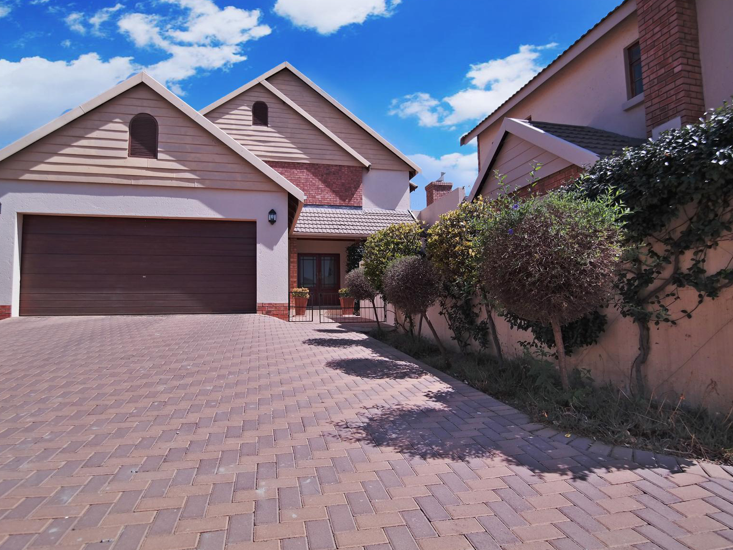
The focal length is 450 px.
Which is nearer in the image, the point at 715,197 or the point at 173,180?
the point at 715,197

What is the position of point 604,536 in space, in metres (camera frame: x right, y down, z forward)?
(1.36, 1.50, 2.61)

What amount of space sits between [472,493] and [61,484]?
2.84 metres

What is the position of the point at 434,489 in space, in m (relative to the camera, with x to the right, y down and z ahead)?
(0.46, 1.47, 3.09)

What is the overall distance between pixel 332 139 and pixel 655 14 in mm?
12866

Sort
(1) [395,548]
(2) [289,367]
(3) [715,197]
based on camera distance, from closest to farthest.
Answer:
(1) [395,548]
(3) [715,197]
(2) [289,367]

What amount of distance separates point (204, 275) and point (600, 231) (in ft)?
29.0

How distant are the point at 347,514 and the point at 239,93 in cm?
1832

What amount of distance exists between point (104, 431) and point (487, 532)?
3.40 m

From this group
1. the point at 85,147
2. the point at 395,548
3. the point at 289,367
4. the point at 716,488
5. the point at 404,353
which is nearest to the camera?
the point at 395,548

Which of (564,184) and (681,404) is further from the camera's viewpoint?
(564,184)

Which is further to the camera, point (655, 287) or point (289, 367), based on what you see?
point (289, 367)

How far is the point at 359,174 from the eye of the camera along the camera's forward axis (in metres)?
19.2

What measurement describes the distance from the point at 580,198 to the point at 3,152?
11422 millimetres

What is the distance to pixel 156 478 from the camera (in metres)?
3.17

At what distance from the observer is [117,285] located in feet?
33.4

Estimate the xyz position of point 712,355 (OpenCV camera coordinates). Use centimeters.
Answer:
(318, 74, 422)

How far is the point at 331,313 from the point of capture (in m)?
15.4

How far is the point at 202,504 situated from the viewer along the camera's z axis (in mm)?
2842

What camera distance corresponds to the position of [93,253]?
33.3 ft

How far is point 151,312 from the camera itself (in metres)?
10.4

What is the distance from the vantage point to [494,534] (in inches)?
102

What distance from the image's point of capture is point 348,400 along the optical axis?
5.17 m
